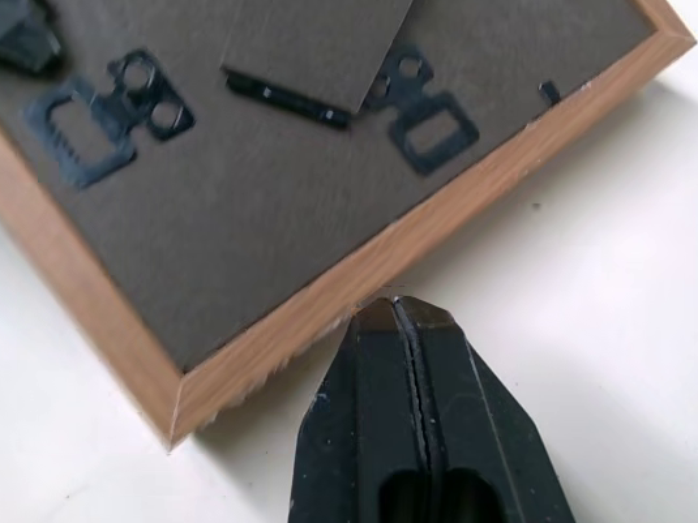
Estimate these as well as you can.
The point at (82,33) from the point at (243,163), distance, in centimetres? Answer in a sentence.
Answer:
In the real scene, the point at (82,33) and the point at (243,163) are separated by 4.6 cm, point to point.
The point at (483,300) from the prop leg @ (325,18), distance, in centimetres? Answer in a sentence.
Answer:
In the real scene, the point at (483,300) and the prop leg @ (325,18) are separated by 7.6 cm, point to point.
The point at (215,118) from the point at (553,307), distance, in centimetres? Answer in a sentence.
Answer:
In the real scene, the point at (215,118) and the point at (553,307) are separated by 8.9 cm, point to point.
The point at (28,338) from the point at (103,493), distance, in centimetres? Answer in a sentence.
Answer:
In the real scene, the point at (28,338) and the point at (103,493) are separated by 4.0 cm, point to point.
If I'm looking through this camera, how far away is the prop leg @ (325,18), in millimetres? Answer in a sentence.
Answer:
Along the camera's viewing axis, the prop leg @ (325,18) is 121 mm out.
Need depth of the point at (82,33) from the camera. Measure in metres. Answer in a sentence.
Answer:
The estimated depth of the point at (82,33) from the camera is 0.111 m.
